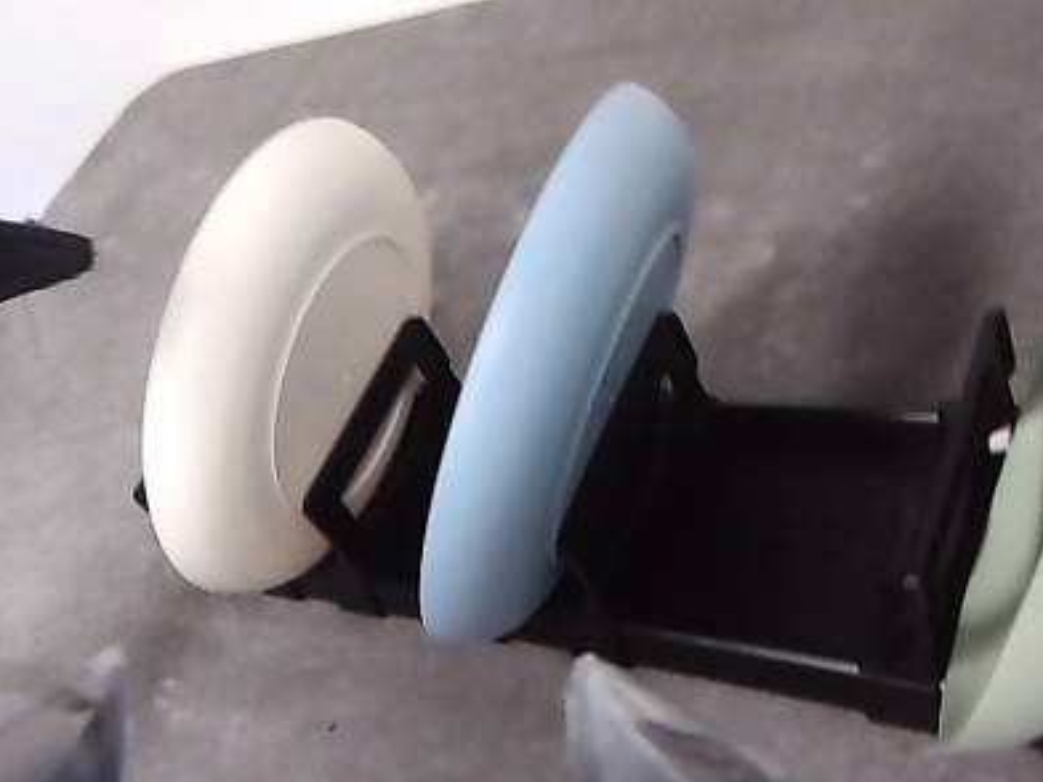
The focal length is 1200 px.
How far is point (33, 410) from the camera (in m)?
0.810
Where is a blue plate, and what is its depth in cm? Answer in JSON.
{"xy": [594, 264], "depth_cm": 32.8}
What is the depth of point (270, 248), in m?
0.421
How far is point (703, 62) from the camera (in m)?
0.655
